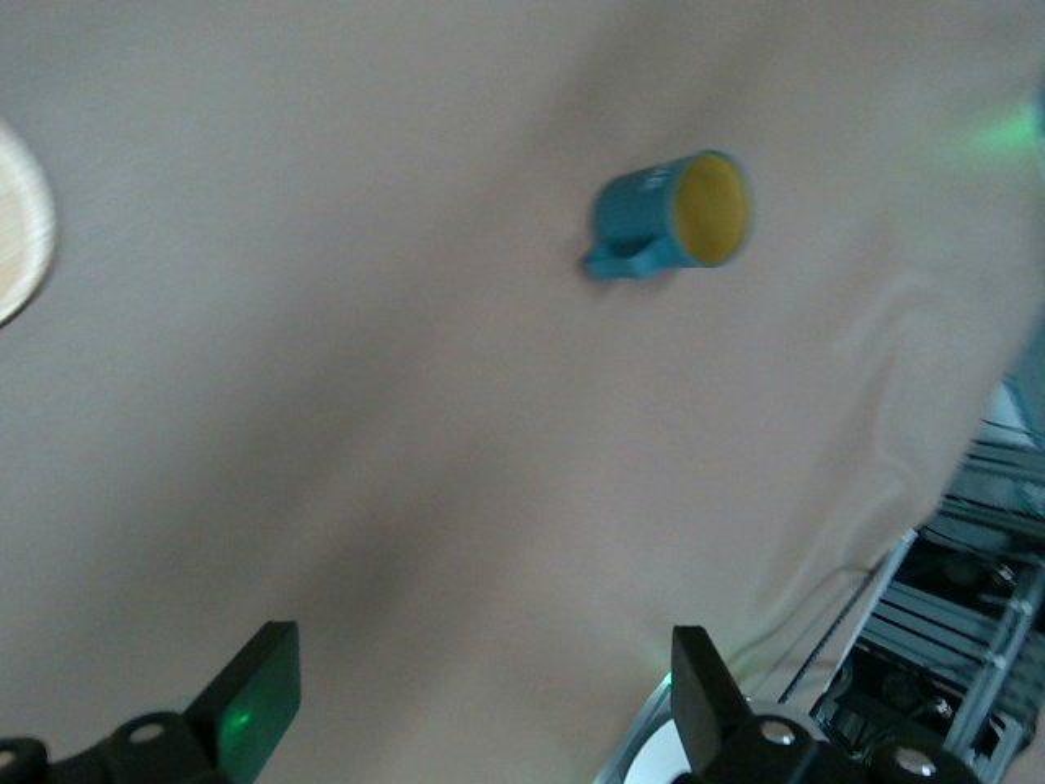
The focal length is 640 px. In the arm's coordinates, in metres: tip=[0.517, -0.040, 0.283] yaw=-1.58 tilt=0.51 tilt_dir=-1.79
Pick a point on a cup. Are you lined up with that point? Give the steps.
Cup: pixel (694, 221)
Going straight down, the gripper lands at: (302, 425)
Offset right in the image ≈ 0.281 m
Offset up in the image ≈ 0.131 m
Image right, in the arm's axes = (cos(yaw), sin(yaw)) = (cos(-1.58), sin(-1.58)) = (-0.009, -1.000)
Image up, in the arm's axes = (-sin(yaw), cos(yaw)) = (1.000, -0.009)
Move = offset right · image right + offset up · image up = 0.281 · (-0.009, -1.000) + 0.131 · (1.000, -0.009) = (0.128, -0.282) m
Target = tip + move = (0.517, -0.040) + (0.128, -0.282) = (0.645, -0.322) m
Length of the move = √(0.128² + (-0.282)²) = 0.310 m
Lined up (within 0.02 m)? 0.310 ≥ 0.02, so no
